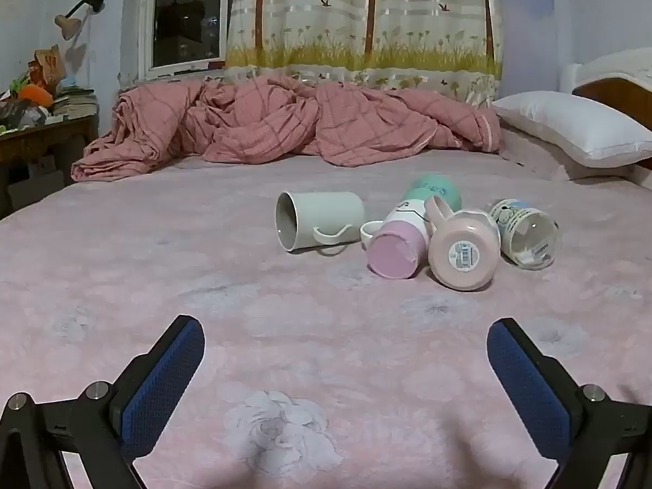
Q1. If the robot grabbed the pink mug at x=463, y=250 when it meant to grab the white mug at x=320, y=220, did it err to the left or right?
A1. right

Q2. Swinging the camera right or left: which one points it more at the pink mug at x=463, y=250?
A2. right

Q3. Of two statements, 'the white pillow at x=575, y=124 is left of the centre' and 'the white pillow at x=575, y=124 is right of the centre', which is true, the second or the first?
A3. the second

